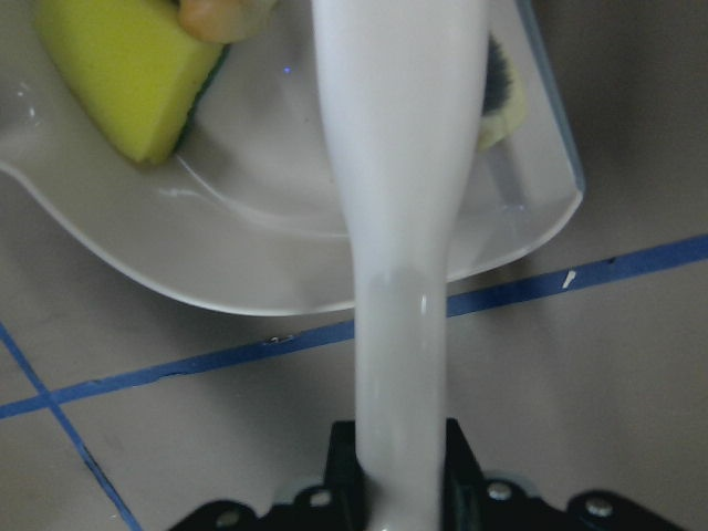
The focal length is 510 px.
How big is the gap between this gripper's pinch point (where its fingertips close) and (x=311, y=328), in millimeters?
98

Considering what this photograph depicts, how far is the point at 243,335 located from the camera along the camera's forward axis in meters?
0.261

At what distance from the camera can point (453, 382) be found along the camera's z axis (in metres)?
0.239

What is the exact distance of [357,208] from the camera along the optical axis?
0.126 m

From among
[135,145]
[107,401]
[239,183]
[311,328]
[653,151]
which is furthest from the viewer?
[107,401]

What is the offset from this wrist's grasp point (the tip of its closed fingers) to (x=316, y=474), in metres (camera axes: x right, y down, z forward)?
(-0.034, 0.059, 0.129)

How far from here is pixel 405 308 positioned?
12.5 cm

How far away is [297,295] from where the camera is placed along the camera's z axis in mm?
188

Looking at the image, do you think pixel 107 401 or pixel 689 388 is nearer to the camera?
pixel 689 388

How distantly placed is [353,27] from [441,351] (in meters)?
0.080

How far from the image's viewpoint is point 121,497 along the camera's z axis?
35.3 cm

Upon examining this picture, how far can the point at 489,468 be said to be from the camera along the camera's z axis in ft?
0.833

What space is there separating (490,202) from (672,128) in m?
0.064

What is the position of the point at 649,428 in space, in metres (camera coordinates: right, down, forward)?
(0.127, 0.070, 0.221)

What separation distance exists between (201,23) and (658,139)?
0.160 metres

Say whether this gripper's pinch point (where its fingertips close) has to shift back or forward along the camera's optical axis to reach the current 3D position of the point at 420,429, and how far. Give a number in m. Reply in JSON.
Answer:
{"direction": "back", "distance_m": 0.033}

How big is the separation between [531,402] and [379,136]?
0.162 m

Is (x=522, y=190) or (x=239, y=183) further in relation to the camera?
(x=239, y=183)

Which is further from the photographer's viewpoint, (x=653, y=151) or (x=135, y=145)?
(x=135, y=145)

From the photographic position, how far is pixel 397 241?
123 mm

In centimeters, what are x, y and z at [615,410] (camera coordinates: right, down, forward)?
(11.3, 6.2, 22.2)

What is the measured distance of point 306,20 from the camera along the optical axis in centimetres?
18.9

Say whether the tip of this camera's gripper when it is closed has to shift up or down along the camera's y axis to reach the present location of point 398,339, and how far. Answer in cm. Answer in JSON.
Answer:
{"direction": "up", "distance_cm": 4.0}

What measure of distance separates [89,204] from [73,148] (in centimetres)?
2.5

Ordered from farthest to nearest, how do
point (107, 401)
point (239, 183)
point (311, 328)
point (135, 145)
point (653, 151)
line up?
point (107, 401) → point (311, 328) → point (239, 183) → point (135, 145) → point (653, 151)

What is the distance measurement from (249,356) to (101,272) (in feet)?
0.297

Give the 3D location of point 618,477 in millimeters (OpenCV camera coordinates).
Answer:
(121, 97, 235)
